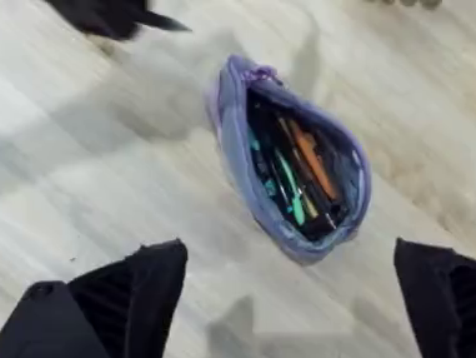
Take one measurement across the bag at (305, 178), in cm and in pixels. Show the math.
Real size ≈ 20.3 cm
Endpoints: (219, 80), (353, 233)
Size in pixels = √((353 − 219)² + (233 − 80)²) = 203 px
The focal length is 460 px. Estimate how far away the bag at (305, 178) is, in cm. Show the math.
Distance from the camera = focal length × real size / size in pixels = 460 × 20.3 / 203 = 46.0 cm
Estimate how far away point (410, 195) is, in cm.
50.7
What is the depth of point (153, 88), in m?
0.503
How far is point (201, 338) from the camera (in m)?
0.460
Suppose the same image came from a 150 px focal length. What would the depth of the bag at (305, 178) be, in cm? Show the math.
Distance from the camera = focal length × real size / size in pixels = 150 × 20.3 / 203 = 15.0 cm
